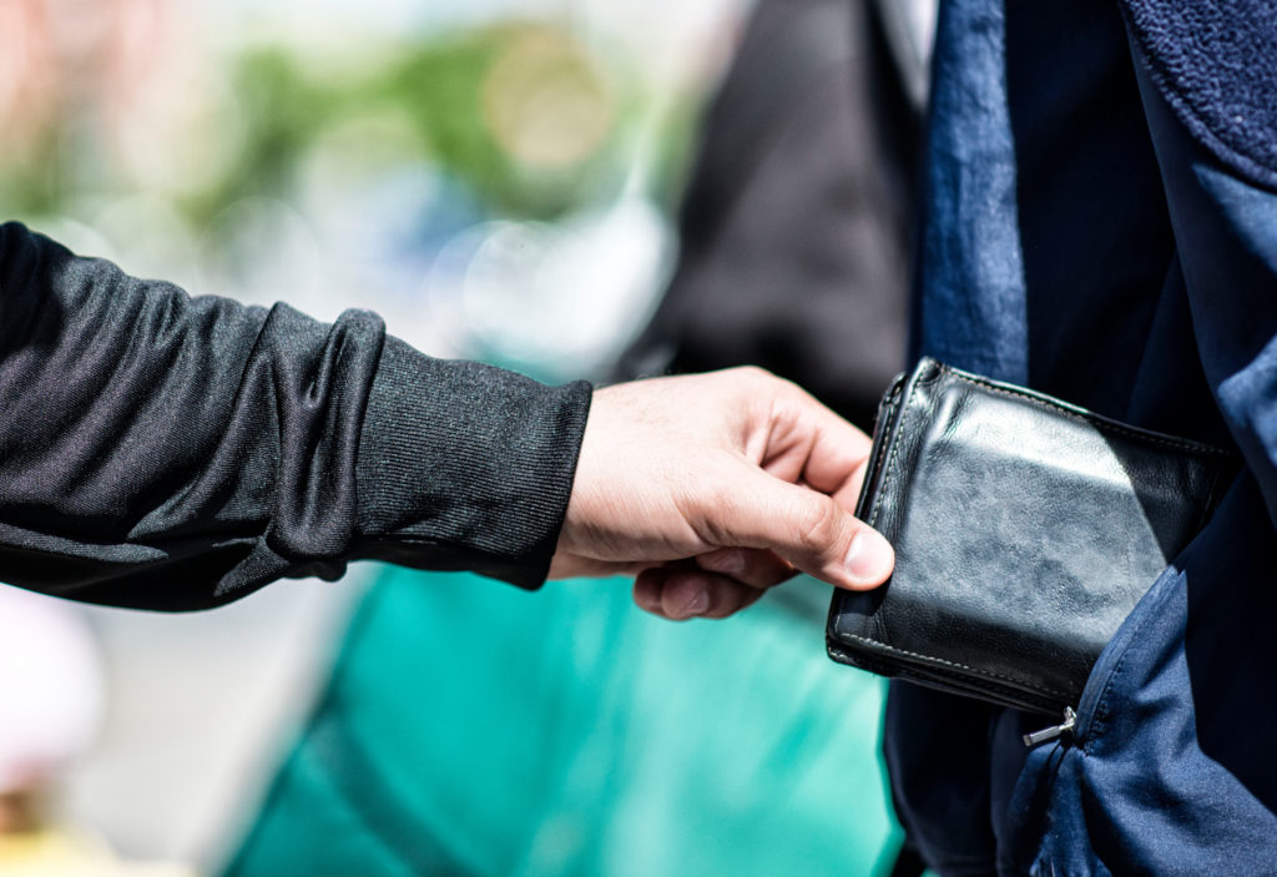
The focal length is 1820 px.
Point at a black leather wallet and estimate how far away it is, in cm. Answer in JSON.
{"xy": [1014, 537], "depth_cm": 57.0}
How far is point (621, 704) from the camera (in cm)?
83.4
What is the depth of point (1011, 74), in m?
0.592
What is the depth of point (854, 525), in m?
0.584
